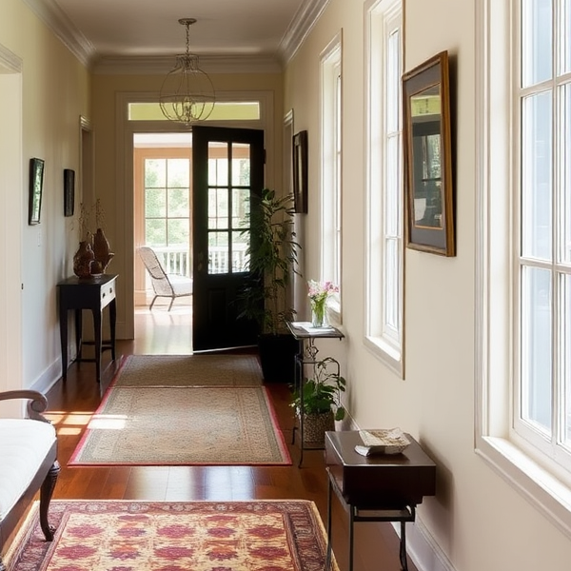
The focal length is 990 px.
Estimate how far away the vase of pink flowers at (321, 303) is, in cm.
644.5
